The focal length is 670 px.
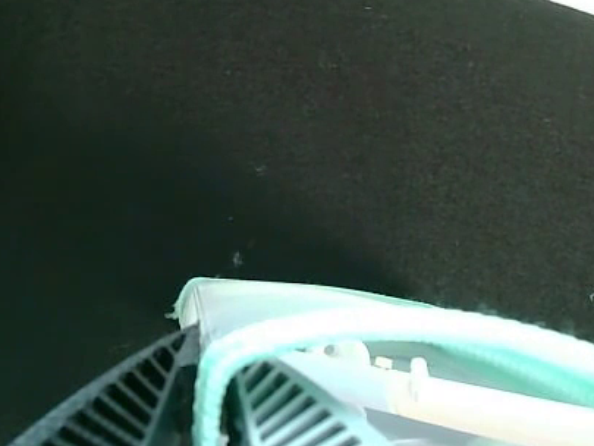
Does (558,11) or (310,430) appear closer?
(310,430)

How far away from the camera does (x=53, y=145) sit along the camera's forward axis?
0.236 m

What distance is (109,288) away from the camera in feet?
0.778

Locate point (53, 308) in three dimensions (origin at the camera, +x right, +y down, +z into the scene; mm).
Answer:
(-87, 31, 233)

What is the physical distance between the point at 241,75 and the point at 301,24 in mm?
30

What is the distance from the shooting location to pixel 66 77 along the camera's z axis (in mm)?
238

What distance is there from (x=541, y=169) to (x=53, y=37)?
0.194 meters

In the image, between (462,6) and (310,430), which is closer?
(310,430)

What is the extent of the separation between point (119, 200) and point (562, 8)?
7.63 inches

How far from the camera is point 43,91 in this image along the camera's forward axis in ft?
0.774

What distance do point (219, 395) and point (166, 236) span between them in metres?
0.129

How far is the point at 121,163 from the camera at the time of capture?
0.790 ft

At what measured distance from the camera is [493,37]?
0.273 meters

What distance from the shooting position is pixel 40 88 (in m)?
0.236

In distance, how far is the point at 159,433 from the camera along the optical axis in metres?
0.108

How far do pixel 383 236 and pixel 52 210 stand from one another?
0.124 metres

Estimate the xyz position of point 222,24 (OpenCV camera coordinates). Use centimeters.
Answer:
(-2.8, -7.4, 24.9)

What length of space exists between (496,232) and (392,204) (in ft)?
0.145

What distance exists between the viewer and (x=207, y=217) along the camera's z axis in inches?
9.69

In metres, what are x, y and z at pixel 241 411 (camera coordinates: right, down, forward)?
(-0.009, 0.032, 0.111)

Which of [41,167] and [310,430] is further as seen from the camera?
[41,167]
